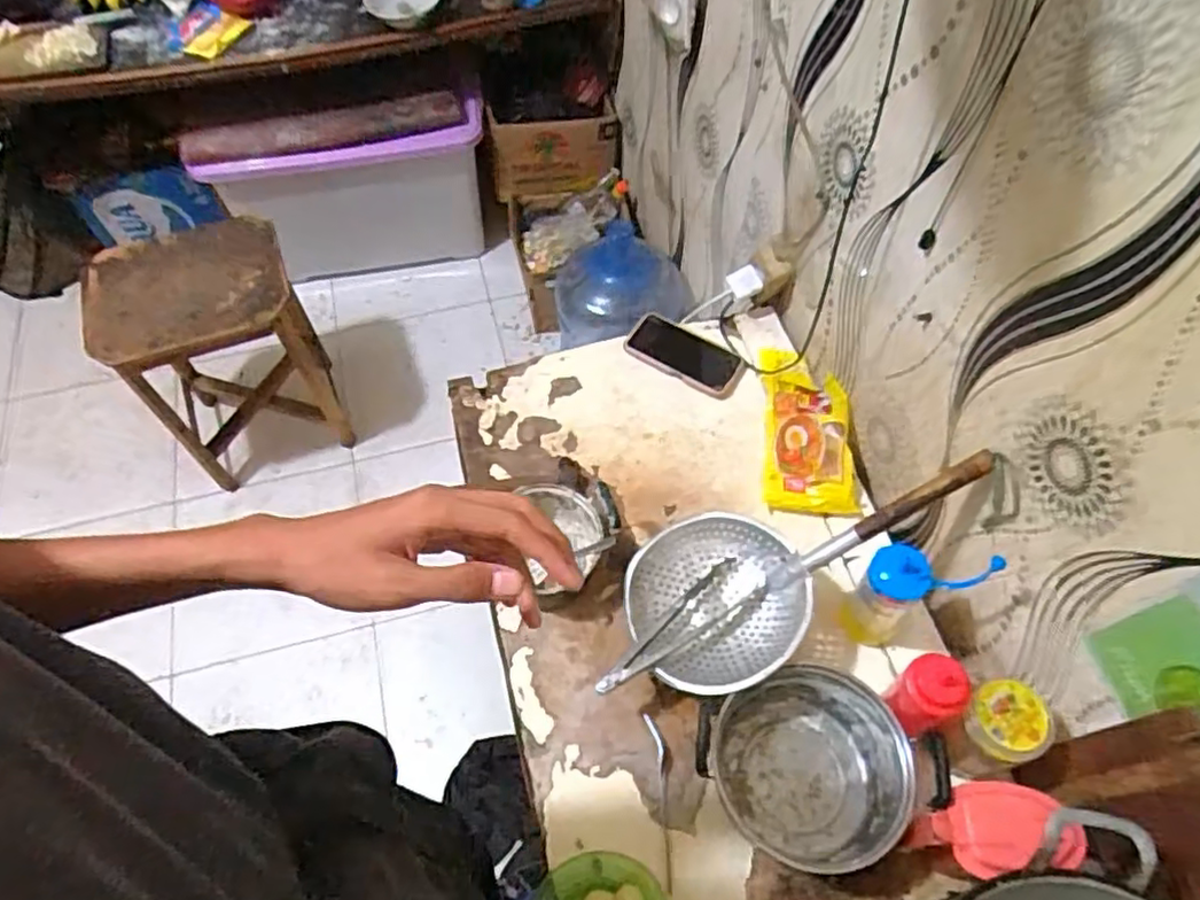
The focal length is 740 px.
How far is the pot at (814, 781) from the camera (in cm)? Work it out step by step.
Edge pixels: (706, 768), (949, 768)
Real size across the line of sight ≈ 26.1 cm
Size in pixels = 949 - 706 = 243 px
Depth = focal length * real size / size in pixels = 740 * 26.1 / 243 = 79.5 cm
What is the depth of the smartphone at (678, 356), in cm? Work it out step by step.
Edge pixels: (633, 329), (738, 382)
Real size across the line of sight ≈ 18.0 cm
Size in pixels = sqrt((738 - 633)^2 + (382 - 329)^2) = 118 px
Depth = focal length * real size / size in pixels = 740 * 18.0 / 118 = 112.9 cm
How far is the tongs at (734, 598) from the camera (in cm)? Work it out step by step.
Edge pixels: (596, 690), (760, 566)
Real size across the line of sight ≈ 23.6 cm
Size in pixels = sqrt((760 - 596)^2 + (690 - 566)^2) = 206 px
Depth = focal length * real size / size in pixels = 740 * 23.6 / 206 = 84.8 cm
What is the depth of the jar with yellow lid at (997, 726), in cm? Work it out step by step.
Edge pixels: (955, 728), (1057, 728)
Real size across the line of sight ≈ 10.4 cm
Size in pixels = 1057 - 955 = 102 px
Depth = focal length * real size / size in pixels = 740 * 10.4 / 102 = 75.5 cm
